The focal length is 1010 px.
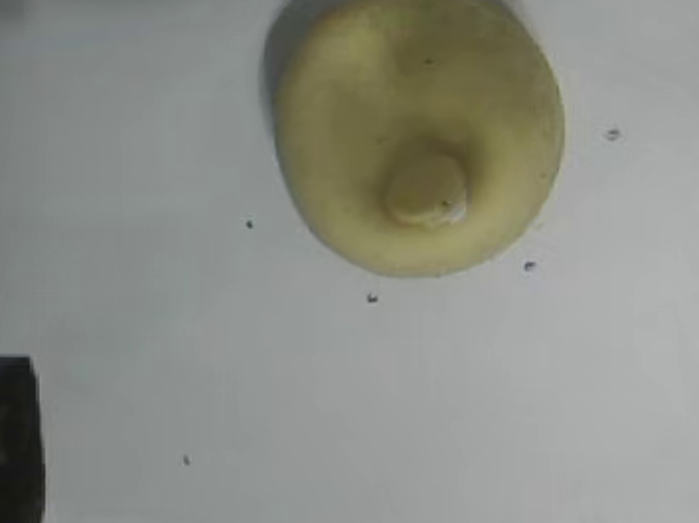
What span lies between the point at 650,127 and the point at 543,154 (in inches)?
1.49

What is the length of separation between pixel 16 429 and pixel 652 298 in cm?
15.3

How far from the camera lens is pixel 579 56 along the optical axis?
209mm

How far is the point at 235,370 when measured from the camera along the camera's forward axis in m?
0.240

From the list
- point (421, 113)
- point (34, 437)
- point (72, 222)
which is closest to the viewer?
point (34, 437)

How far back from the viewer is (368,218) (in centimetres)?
18.9

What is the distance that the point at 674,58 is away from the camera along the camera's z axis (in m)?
0.208

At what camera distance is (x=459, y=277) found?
9.06 inches

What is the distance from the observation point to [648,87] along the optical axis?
0.692ft

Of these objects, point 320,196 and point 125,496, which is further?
point 125,496

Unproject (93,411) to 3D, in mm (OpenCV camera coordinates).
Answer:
(-59, 35, 245)

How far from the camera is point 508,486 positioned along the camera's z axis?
0.244 meters

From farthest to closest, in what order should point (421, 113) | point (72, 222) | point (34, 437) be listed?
point (72, 222), point (421, 113), point (34, 437)

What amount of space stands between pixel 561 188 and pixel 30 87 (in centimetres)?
11.8

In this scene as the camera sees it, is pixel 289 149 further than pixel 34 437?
Yes

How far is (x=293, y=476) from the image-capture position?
247 millimetres

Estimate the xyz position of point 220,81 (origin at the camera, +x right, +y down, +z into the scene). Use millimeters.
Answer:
(-28, -39, 219)

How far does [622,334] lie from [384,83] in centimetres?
8.6

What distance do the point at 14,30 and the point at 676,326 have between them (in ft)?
0.525

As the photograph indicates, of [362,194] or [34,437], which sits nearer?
[34,437]

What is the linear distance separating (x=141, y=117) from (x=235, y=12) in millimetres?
32

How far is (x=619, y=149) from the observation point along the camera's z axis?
8.53 inches

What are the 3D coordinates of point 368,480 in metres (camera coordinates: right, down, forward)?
(0.005, 0.052, 0.246)
